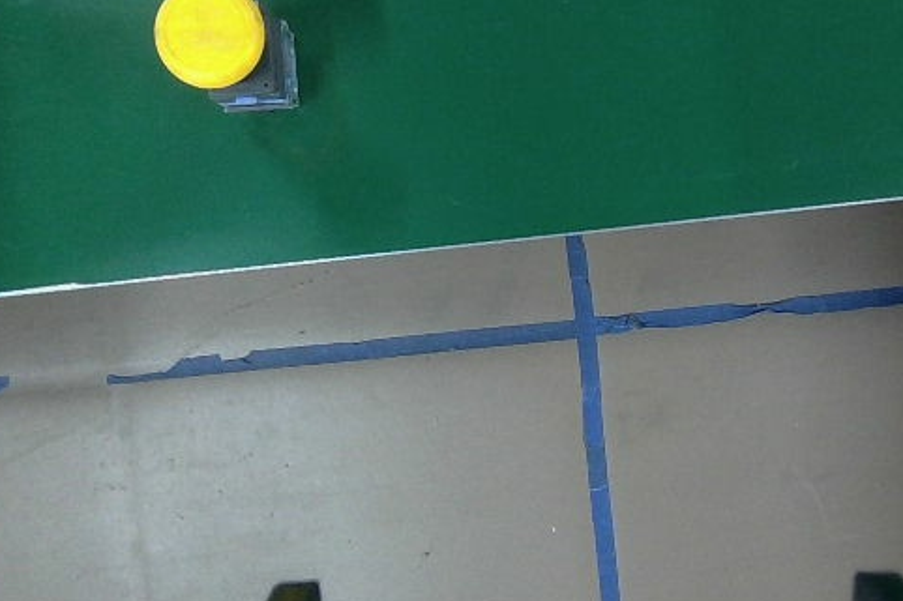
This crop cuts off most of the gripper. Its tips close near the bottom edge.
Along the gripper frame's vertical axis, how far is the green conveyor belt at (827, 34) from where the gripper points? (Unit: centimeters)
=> It's 14.1cm up in the gripper's frame.
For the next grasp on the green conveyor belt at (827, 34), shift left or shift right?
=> Easy: right.
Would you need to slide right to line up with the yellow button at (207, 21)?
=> No
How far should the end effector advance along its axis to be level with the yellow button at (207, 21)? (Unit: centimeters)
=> 18.6cm forward.
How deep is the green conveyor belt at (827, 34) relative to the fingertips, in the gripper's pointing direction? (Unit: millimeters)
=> Roughly 238mm.
